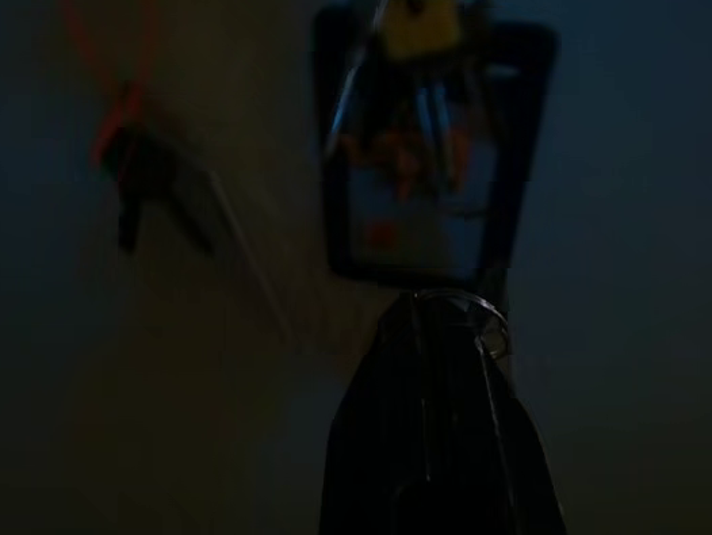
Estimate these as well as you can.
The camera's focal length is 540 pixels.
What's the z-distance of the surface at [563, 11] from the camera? 147 mm.
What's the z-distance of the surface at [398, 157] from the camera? 172 mm.
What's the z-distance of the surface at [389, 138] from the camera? 167 mm.
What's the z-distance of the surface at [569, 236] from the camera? 196 mm.
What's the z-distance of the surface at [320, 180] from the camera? 189 mm.
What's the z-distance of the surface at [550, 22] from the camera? 149 mm.
